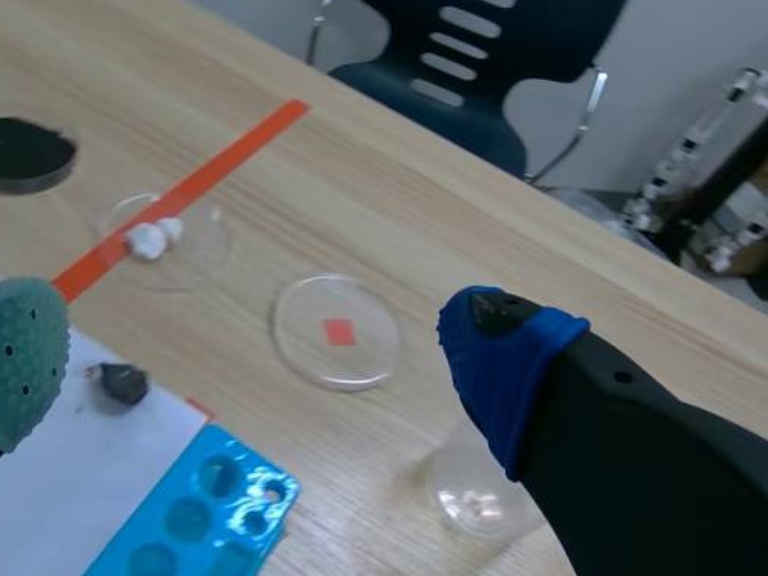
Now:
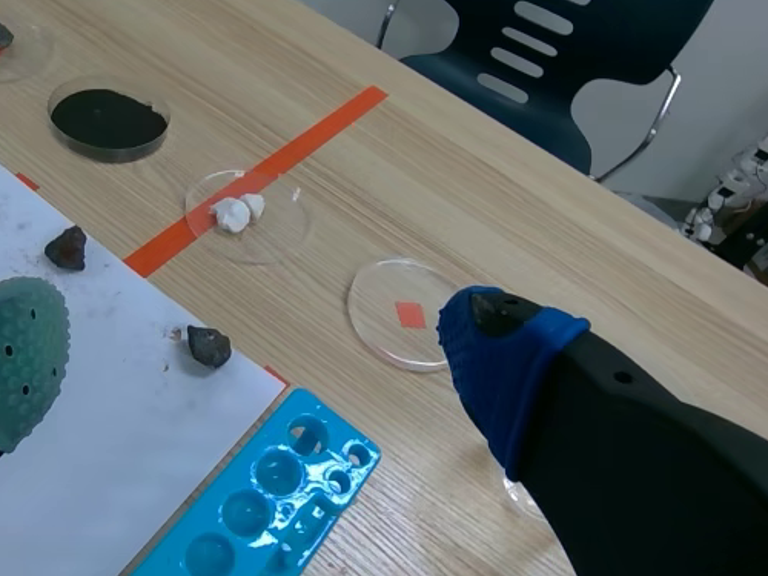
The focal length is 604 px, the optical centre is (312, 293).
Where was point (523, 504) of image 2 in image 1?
[465, 519]
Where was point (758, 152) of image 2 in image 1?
[685, 142]
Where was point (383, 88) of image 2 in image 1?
[306, 101]
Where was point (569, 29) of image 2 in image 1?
[496, 32]
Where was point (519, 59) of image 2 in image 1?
[451, 63]
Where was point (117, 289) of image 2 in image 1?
hidden
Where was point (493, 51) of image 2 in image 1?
[424, 56]
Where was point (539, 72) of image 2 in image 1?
[472, 75]
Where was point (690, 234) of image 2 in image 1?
[629, 224]
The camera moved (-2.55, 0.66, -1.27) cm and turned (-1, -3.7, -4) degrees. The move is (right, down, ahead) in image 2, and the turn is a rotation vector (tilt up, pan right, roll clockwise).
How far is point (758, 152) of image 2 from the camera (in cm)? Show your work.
In image 1: (685, 142)
Lens distortion: too large to triangulate
Estimated depth ≈ 155.7 cm
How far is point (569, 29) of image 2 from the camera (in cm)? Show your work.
In image 1: (496, 32)
Lens distortion: small
Without the rotation = (496, 32) rotated by (1, 3.7, 4) degrees = (560, 28)
Parallax in x = 560 - 569 = -9 px, too small to triangulate
Estimated depth ≈ 111.1 cm
